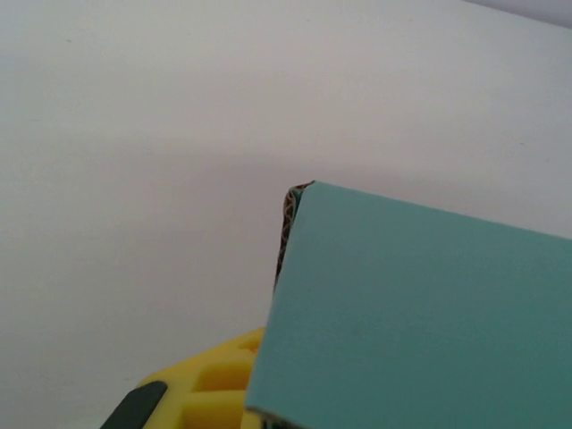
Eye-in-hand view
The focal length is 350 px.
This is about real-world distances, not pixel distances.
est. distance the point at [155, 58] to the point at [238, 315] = 181 millimeters
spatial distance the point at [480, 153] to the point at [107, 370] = 323 millimeters
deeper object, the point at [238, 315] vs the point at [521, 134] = The point at [521, 134]
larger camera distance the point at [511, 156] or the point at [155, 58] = The point at [511, 156]
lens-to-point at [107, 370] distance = 149 millimeters
